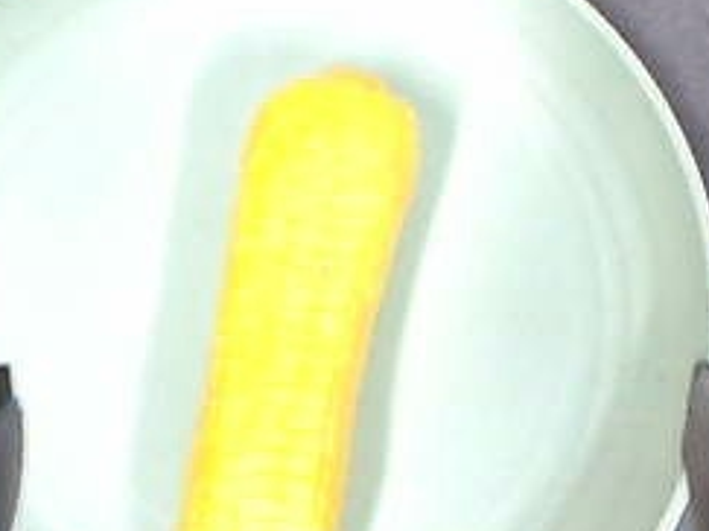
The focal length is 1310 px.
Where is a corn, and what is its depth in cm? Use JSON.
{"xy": [290, 357], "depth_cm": 27.5}
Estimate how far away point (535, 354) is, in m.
0.311
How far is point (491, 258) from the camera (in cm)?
31.8
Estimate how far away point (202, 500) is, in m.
0.271
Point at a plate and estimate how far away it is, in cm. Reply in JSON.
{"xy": [567, 205], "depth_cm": 31.9}
